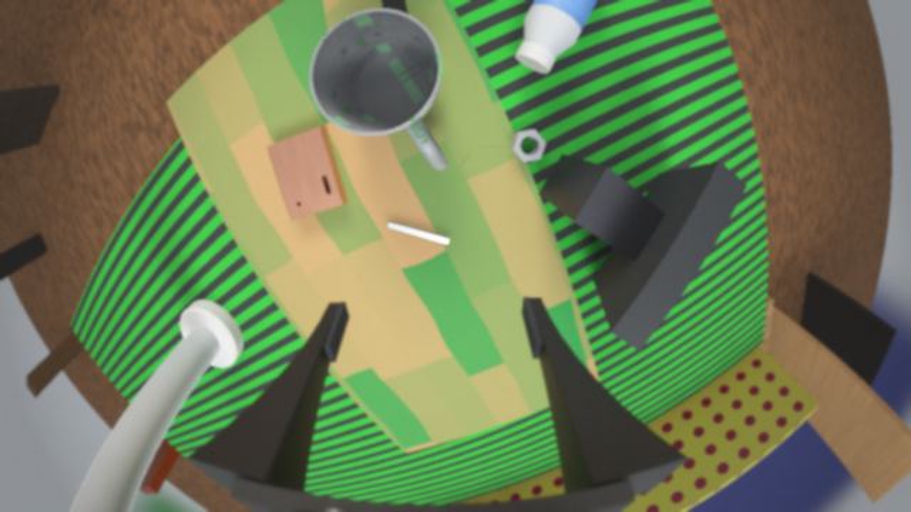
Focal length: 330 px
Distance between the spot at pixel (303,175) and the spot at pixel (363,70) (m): 0.104
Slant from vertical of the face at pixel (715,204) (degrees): 67
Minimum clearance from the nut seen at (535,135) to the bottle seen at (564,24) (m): 0.050
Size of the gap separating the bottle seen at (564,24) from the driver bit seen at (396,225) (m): 0.168
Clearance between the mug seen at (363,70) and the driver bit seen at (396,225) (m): 0.072
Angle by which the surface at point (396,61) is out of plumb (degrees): 90
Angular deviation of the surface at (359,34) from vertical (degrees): 2
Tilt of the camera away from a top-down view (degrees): 22
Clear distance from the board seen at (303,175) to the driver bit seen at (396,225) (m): 0.042
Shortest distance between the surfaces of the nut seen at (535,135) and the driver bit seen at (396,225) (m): 0.095
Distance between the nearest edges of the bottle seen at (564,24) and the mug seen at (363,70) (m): 0.066
